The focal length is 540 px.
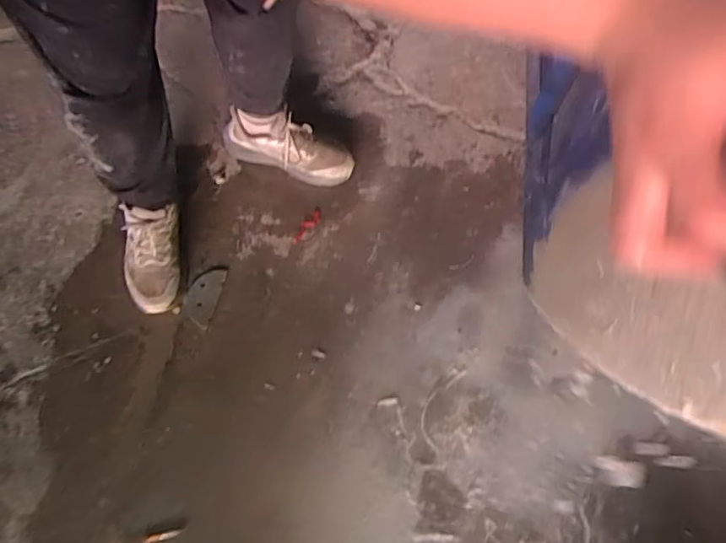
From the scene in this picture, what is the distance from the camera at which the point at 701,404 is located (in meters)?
0.304

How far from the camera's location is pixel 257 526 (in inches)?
35.67

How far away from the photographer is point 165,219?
3.326 ft

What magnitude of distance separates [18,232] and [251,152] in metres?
0.486

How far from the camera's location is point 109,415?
95.2 cm

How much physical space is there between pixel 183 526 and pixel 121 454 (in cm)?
16.2

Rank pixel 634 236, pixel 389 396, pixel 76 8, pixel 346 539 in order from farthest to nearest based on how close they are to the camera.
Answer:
pixel 389 396 > pixel 346 539 > pixel 76 8 > pixel 634 236

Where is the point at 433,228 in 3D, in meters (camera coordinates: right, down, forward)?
(0.149, -0.092, 1.152)

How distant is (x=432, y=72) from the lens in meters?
1.331

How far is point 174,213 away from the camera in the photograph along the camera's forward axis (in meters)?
1.036

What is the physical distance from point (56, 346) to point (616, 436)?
1024 millimetres

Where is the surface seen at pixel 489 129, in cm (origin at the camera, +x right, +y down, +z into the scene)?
(29.2, -33.0, 126.0)

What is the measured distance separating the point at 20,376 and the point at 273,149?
62.2cm

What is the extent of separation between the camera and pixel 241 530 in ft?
2.949

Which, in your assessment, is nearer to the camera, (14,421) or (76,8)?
(76,8)

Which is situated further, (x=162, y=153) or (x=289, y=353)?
(x=289, y=353)

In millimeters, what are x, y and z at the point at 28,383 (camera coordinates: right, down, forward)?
(-582, 195, 946)

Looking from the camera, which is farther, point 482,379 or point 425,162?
point 425,162

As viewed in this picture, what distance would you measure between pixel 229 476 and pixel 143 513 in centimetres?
14.4

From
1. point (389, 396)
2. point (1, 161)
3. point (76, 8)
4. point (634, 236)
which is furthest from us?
point (1, 161)

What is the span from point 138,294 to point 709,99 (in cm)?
95.9

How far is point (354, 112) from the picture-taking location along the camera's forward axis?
1.270 metres

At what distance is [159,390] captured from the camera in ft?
3.219
